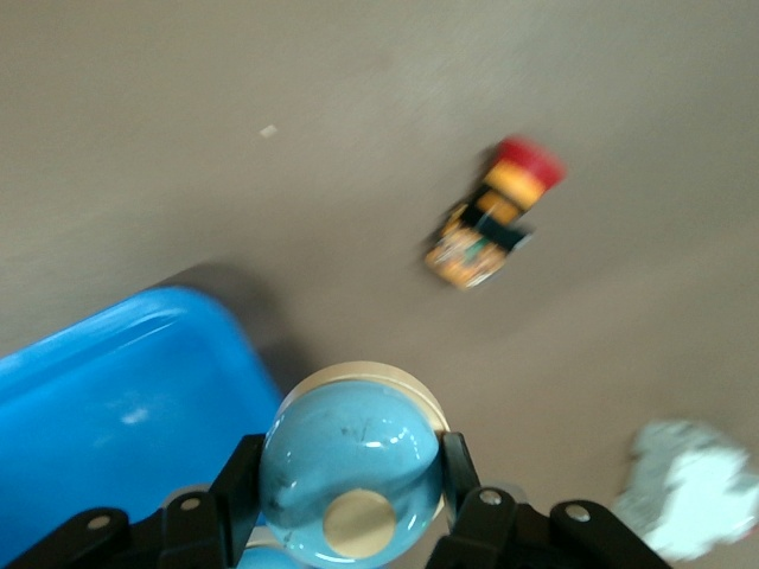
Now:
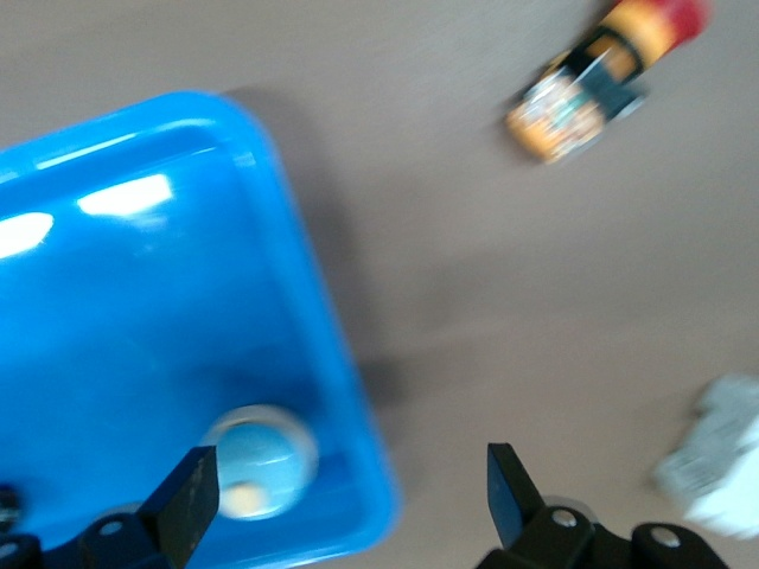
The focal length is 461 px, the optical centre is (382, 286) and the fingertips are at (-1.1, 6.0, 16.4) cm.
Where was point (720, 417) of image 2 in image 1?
[652, 459]
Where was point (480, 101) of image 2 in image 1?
[401, 245]
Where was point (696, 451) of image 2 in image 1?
[640, 491]
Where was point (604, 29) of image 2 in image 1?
[488, 186]
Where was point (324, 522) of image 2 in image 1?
out of view
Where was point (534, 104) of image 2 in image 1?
[446, 250]
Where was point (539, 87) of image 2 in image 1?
[447, 235]
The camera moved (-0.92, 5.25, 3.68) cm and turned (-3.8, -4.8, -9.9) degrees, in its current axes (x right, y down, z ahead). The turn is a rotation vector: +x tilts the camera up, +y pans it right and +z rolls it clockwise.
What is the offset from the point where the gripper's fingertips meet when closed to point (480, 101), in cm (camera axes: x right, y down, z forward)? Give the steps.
Match in image 1: (401, 245)
Lens distortion: small
Corrected for the turn = (401, 245) rotated by (3.8, 4.8, 9.9) degrees = (450, 221)
Parallax in y = 221 - 101 = 120 px
Pixels from centre = 221 - 286 = -65 px
Depth = (focal length · move down - pixels from centre · move ahead) / parallax = (461 · 5.25 - (-65) · 3.68) / 120 = (2420.25 - (-239.2)) / 120 = 2659.45 / 120 = 22.2 cm
Right of the camera = (x - centre x) · depth / focal length = (480 - 382) · 22.2 / 461 = 4.7 cm
Down from the camera = (y - centre y) · depth / focal length = (101 - 286) · 22.2 / 461 = -8.9 cm
From the fingertips = (right, down, depth) - fingertips = (4.7, -8.9, 22.2) - (-1.1, 6.0, 16.4) = (5.8, -14.9, 5.8) cm
Is that point where the fingertips would close? no
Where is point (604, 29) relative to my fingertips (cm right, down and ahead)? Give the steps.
Match in image 1: (488, 186)
Lens distortion: small
Corrected for the turn = (488, 186) rotated by (3.8, 4.8, 9.9) degrees = (551, 175)
Parallax in y = 175 - 29 = 146 px
Pixels from centre = 175 - 286 = -111 px
Depth = (focal length · move down - pixels from centre · move ahead) / parallax = (461 · 5.25 - (-111) · 3.68) / 146 = (2420.25 - (-408.48)) / 146 = 2828.73 / 146 = 19.4 cm
Right of the camera ≈ 9.5 cm
Down from the camera ≈ -11.0 cm
From the fingertips = (right, down, depth) - fingertips = (9.5, -11.0, 19.4) - (-1.1, 6.0, 16.4) = (10.6, -17.0, 3.0) cm
Is that point where the fingertips would close? no
